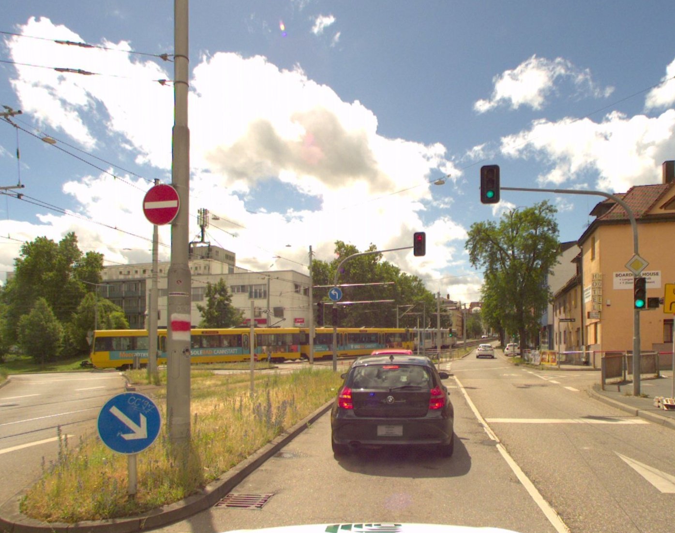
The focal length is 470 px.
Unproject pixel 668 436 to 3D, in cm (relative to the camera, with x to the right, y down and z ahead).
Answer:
(546, 273, 714)

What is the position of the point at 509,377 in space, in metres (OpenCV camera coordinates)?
(8.02, 5.07, 20.89)

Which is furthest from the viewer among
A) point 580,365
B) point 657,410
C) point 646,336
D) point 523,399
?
point 580,365

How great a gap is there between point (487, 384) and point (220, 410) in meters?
11.2

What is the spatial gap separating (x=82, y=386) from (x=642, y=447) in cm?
2121

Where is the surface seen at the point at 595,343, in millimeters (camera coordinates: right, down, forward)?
(16111, 4717, 28244)

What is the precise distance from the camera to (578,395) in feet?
42.6

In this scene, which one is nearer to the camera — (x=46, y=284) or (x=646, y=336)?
(x=646, y=336)

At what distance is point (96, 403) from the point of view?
13.9 metres

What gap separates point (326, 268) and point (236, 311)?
2010 centimetres

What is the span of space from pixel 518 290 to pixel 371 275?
132 ft

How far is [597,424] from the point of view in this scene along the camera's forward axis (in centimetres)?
843

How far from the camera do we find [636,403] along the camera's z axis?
10179 mm

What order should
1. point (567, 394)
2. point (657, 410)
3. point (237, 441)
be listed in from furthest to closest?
point (567, 394)
point (657, 410)
point (237, 441)

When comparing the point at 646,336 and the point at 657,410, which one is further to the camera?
the point at 646,336

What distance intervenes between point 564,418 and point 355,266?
66.9 m

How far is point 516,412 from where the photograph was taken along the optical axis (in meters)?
10.2

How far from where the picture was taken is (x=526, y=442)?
22.8ft

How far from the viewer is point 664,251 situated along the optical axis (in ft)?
86.9

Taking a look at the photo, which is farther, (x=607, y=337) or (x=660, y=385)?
(x=607, y=337)

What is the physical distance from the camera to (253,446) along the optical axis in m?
6.28

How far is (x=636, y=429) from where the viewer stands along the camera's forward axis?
309 inches

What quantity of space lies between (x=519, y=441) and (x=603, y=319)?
2348cm
